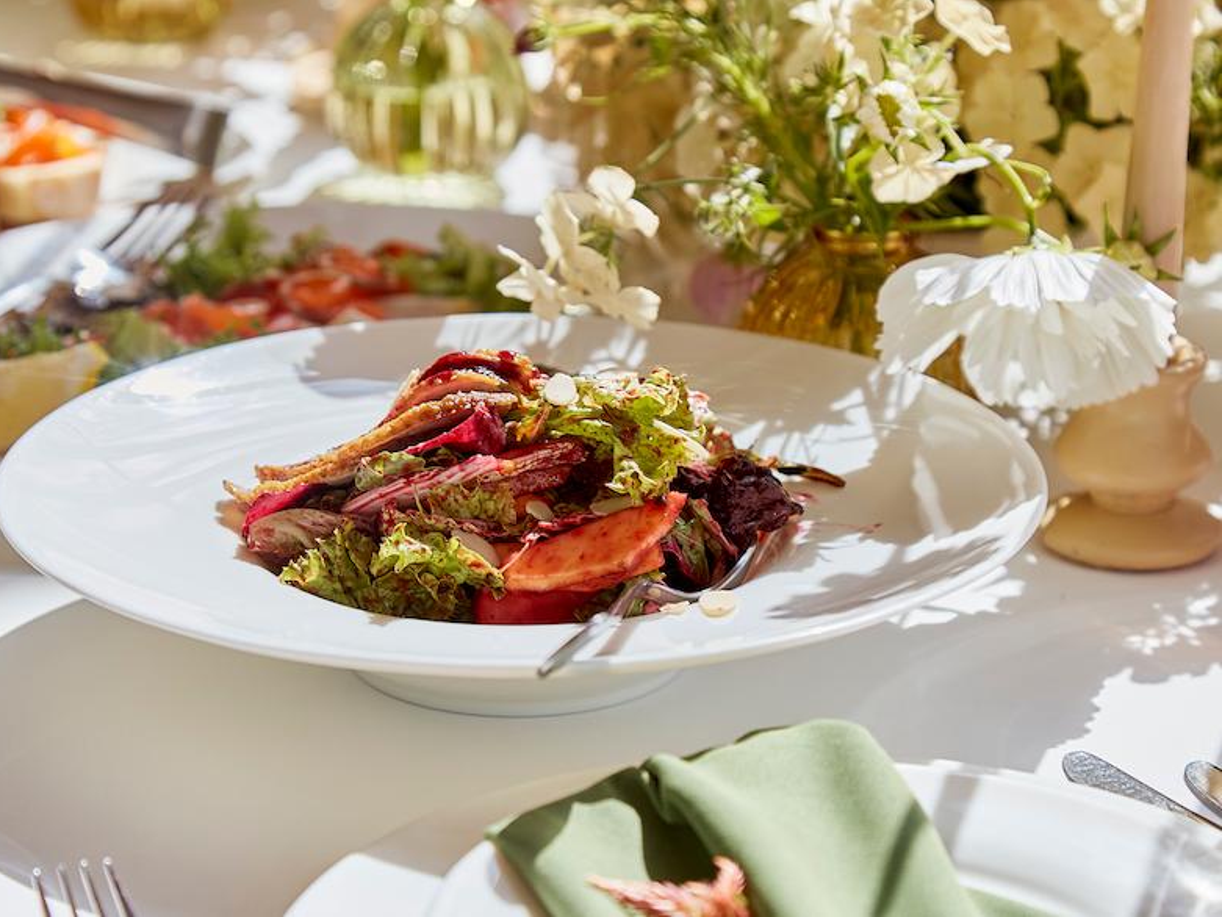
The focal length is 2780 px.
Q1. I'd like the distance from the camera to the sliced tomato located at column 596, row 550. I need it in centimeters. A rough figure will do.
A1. It's roughly 75 centimeters from the lens.

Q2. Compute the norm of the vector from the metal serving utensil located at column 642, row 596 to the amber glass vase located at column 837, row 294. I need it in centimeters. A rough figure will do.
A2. It comes to 20 centimeters.

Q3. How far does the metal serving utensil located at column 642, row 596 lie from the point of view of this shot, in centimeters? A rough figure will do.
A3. 75 centimeters.

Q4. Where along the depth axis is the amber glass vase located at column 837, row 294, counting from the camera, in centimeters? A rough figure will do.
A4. Roughly 91 centimeters from the viewpoint.

